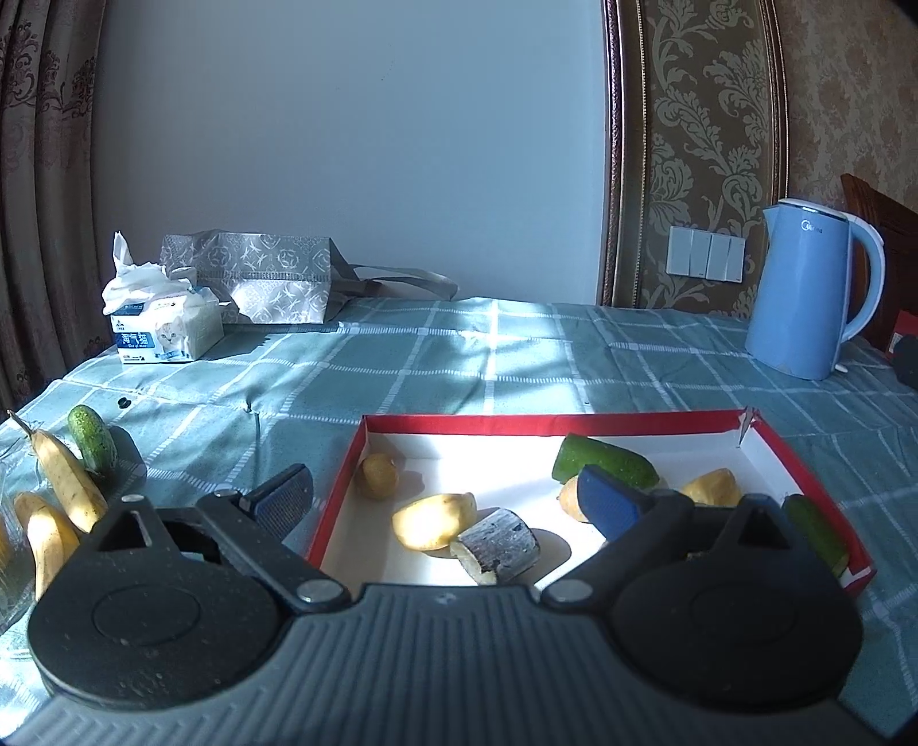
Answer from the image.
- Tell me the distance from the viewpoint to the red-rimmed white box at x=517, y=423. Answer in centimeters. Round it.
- 30 cm
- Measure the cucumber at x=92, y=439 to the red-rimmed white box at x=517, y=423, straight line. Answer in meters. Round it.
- 0.34 m
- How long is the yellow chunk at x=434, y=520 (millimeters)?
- 46 mm
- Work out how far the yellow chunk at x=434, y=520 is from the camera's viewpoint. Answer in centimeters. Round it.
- 21 cm
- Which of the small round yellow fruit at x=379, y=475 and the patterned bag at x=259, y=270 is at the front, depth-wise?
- the small round yellow fruit
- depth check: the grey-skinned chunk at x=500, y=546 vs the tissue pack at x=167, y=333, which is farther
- the tissue pack
